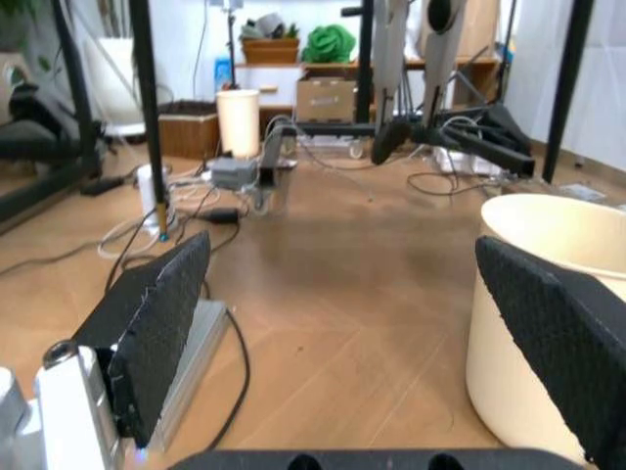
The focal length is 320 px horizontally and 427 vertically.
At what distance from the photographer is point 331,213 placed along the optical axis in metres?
1.217

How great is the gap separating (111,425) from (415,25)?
8.871ft

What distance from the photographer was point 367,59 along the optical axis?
1710 mm

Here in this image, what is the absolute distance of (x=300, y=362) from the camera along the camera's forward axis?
24.65 inches

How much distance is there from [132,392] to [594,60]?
214.2 cm

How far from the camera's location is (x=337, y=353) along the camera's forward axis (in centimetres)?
64.5

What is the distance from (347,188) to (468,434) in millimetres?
1034

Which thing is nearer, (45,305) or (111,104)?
(45,305)

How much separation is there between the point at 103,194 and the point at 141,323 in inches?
62.33

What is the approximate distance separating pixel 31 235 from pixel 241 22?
1.772 meters

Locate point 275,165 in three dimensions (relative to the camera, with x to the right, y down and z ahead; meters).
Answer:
(-0.130, -0.190, 1.148)

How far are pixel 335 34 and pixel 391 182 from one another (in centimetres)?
104.0

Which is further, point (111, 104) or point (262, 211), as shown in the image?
point (111, 104)

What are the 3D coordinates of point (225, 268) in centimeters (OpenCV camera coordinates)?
(-24.4, 7.0, 90.3)

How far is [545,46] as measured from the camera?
1811 millimetres

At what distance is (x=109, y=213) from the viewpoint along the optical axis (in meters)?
1.213

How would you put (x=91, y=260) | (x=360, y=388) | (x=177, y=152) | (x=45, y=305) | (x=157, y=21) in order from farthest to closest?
(x=157, y=21) > (x=177, y=152) > (x=91, y=260) > (x=45, y=305) > (x=360, y=388)

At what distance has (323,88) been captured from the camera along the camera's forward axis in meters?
1.983

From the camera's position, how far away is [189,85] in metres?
2.483

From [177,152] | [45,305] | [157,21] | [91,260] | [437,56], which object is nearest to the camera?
[45,305]

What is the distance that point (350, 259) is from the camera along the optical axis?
0.944 m

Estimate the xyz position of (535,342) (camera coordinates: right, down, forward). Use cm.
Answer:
(7.1, 2.5, 9.9)

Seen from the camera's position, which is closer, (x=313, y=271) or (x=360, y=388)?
(x=360, y=388)
